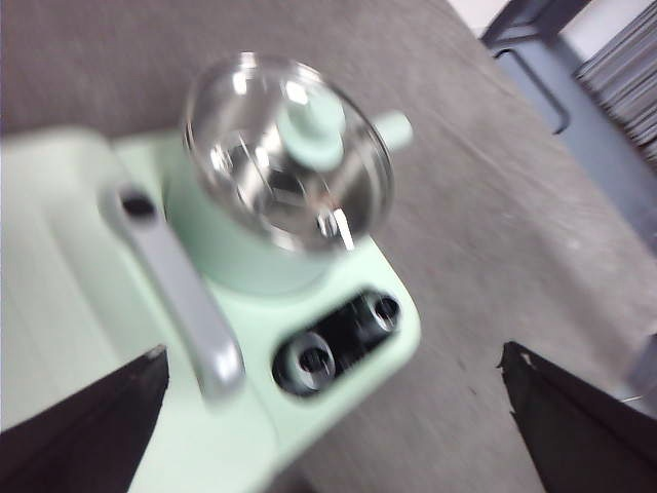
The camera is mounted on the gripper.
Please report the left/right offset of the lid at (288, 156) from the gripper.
left by 3.3 centimetres

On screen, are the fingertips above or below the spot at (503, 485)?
above

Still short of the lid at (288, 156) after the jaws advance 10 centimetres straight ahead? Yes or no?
yes

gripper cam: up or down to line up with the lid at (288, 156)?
up

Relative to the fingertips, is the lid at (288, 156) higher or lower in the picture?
higher

